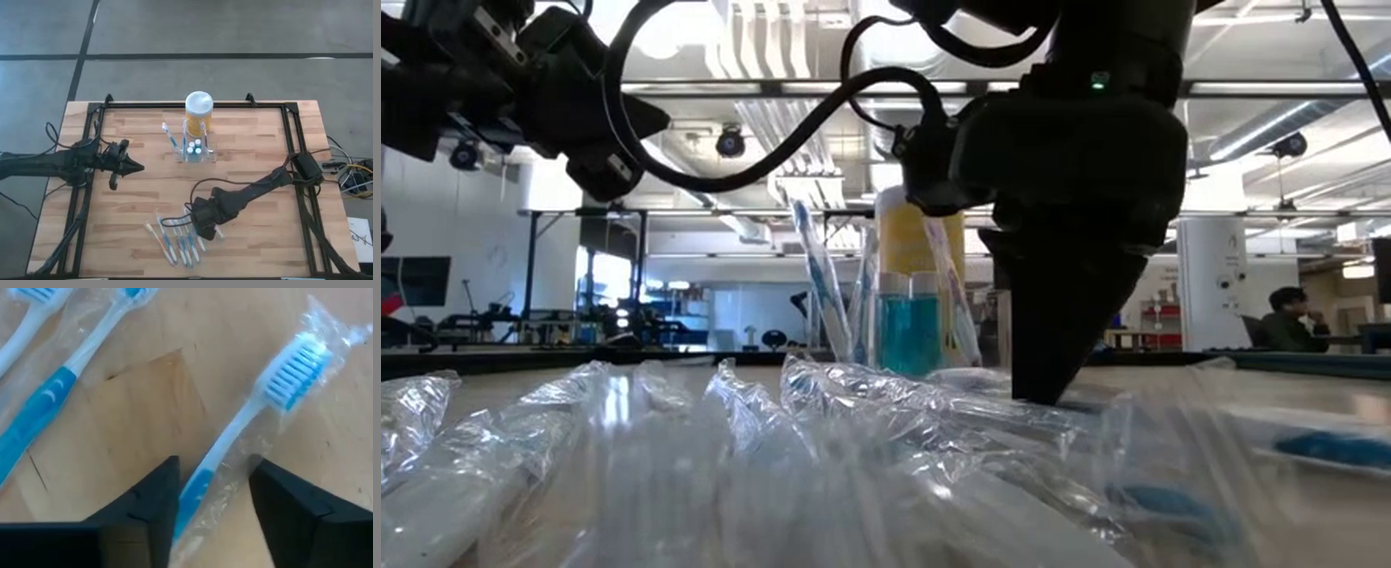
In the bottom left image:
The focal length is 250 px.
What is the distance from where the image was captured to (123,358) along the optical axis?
87 millimetres

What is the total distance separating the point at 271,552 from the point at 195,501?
1.23 inches

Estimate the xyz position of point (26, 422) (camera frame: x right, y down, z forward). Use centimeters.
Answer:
(-5.8, -0.2, 9.3)

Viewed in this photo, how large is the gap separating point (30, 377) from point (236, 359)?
0.07m

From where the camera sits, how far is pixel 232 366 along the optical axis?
0.281ft

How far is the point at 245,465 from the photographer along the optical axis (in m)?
0.09

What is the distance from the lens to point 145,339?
8.6cm

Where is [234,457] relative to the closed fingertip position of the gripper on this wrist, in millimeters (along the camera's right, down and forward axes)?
(4, -7, -18)

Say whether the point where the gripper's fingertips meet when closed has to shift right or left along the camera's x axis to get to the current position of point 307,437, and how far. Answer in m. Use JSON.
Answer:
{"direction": "right", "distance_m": 0.030}

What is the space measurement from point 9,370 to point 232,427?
83 mm

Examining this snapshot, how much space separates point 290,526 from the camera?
7.1 cm

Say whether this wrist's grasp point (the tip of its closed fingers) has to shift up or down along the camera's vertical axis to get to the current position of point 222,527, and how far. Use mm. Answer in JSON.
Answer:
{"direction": "down", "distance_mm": 21}

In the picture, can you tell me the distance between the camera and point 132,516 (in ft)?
0.19

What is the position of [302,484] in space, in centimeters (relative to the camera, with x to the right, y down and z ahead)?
(3.6, 1.7, 7.6)

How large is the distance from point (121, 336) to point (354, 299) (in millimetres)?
80

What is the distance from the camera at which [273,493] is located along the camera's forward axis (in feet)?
0.26

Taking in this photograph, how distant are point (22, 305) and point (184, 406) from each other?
6.6 centimetres

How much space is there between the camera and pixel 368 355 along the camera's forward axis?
8.3cm

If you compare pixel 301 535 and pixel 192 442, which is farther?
pixel 192 442

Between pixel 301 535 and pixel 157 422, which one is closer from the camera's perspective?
pixel 301 535

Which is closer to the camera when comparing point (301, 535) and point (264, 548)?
point (301, 535)

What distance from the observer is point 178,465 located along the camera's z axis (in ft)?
0.31

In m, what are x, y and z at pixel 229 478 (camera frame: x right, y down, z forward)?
(0.016, 0.019, 0.093)

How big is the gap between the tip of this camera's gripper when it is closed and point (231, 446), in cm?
2.2

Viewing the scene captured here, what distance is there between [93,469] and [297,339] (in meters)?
0.09
